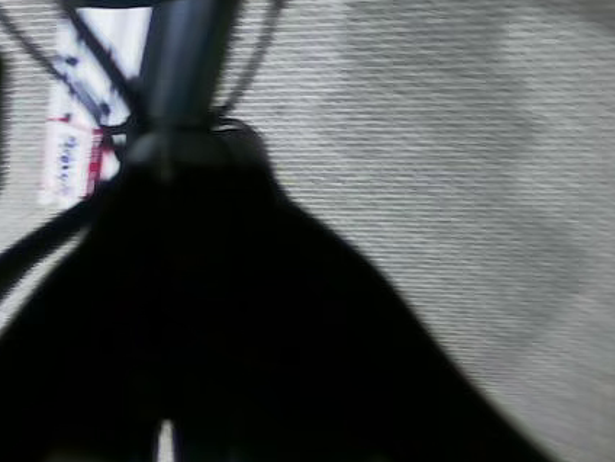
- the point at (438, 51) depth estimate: 61.2 centimetres
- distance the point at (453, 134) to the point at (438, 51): 7.3 centimetres
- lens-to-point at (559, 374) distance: 80.9 centimetres
